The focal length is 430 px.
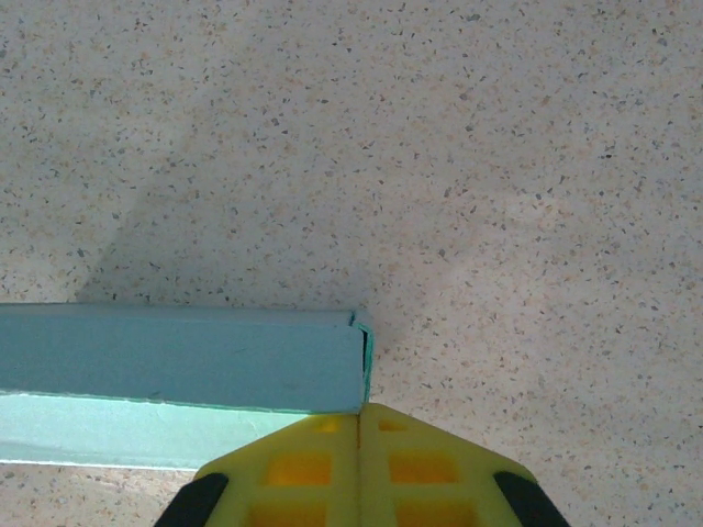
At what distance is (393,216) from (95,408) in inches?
6.12

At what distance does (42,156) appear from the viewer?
0.228 m

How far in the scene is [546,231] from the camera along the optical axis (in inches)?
8.79

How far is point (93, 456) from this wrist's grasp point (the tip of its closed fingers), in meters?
0.082

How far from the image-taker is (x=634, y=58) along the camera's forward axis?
22.8 centimetres

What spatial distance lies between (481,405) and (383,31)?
0.670ft

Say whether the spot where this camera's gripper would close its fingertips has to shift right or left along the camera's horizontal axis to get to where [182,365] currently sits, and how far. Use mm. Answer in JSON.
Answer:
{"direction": "left", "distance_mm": 39}

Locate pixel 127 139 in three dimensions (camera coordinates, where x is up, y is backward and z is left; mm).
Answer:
(69, -228, 121)

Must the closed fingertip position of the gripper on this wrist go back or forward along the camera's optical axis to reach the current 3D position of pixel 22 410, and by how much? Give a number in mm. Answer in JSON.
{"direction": "forward", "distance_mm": 28}

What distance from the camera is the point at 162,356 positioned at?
0.318 feet

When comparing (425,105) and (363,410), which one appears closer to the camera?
(363,410)

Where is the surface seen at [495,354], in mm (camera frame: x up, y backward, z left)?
(-44, -220, -73)

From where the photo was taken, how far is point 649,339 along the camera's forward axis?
0.220 m

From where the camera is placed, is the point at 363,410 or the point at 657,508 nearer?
the point at 363,410

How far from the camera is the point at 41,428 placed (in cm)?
12.1

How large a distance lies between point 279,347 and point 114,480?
18.4cm

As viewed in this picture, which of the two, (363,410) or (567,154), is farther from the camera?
(567,154)

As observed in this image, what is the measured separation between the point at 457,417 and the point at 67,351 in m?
0.179

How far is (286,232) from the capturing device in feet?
0.737

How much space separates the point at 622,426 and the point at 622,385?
2.1 centimetres

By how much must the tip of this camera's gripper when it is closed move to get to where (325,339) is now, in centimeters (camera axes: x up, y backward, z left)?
(1.8, -0.9, 0.8)

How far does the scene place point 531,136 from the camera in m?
0.226

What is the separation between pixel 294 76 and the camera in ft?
0.752

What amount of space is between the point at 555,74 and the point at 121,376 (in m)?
0.244

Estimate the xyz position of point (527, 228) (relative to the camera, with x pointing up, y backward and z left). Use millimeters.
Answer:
(20, -223, -91)
